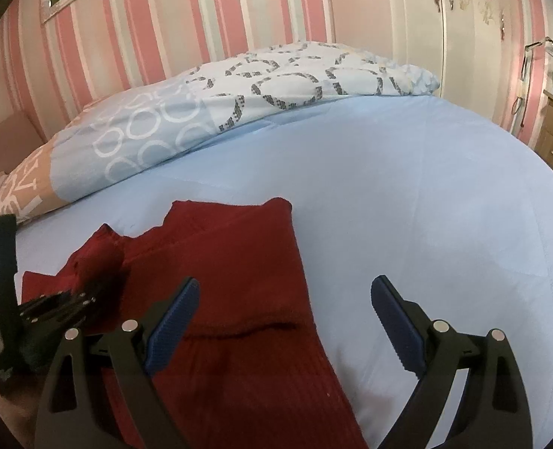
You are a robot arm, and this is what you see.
Input: Give the pixel coordinates of the sweater. Not visible? Then just say "null".
Output: x=245, y=276
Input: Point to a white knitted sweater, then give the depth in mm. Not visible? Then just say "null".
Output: null
